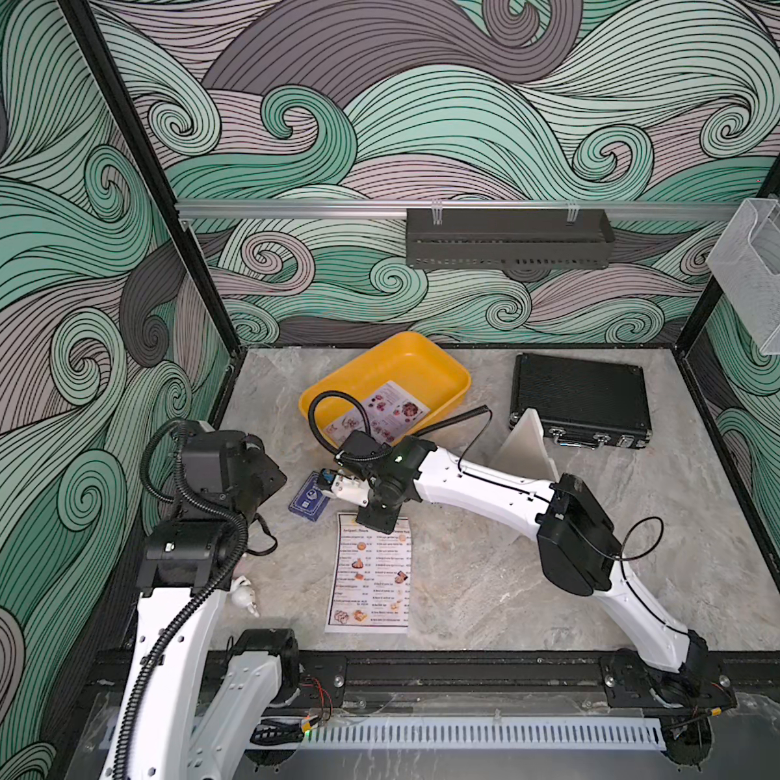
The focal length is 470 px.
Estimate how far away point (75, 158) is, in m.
0.738
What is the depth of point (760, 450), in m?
0.992
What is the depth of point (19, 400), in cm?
63.9
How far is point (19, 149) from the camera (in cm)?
63.9
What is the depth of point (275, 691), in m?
0.623
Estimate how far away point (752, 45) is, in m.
0.765
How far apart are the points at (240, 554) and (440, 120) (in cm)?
78.5
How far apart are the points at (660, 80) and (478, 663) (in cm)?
103.6
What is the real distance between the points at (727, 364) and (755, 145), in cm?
46.5
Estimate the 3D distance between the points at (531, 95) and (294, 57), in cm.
40.6
